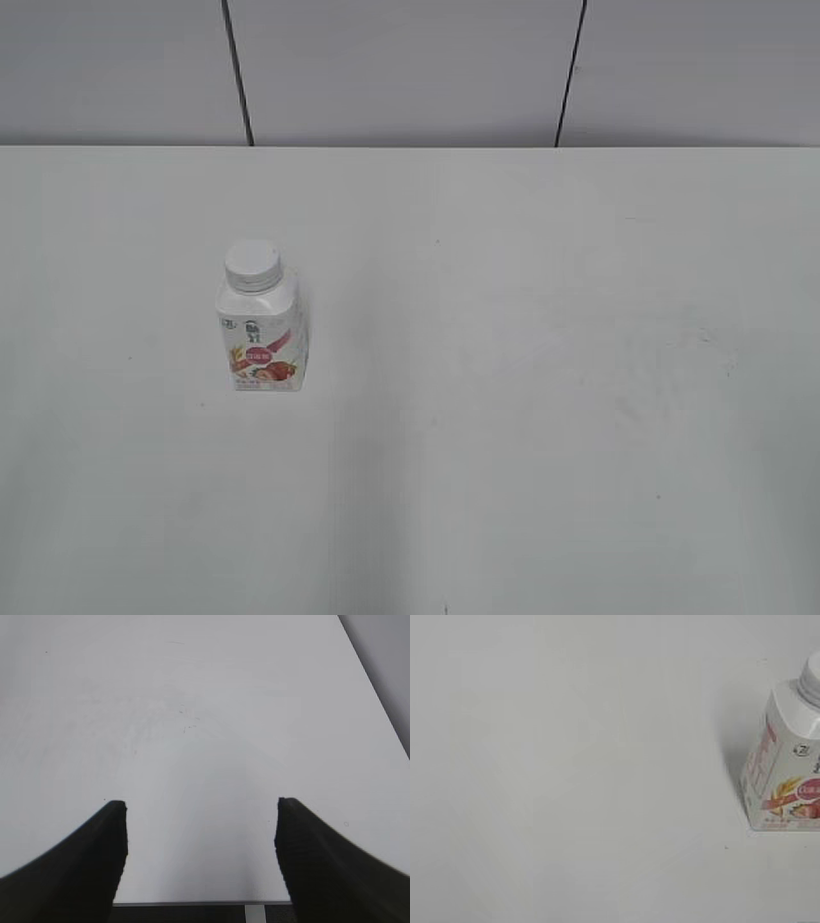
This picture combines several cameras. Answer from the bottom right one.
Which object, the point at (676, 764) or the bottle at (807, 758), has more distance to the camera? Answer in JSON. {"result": "point at (676, 764)"}
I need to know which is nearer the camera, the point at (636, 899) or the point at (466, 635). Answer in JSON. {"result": "point at (636, 899)"}
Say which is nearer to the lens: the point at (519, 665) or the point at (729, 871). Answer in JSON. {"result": "point at (729, 871)"}
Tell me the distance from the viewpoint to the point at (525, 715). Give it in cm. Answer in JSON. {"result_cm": 47.3}
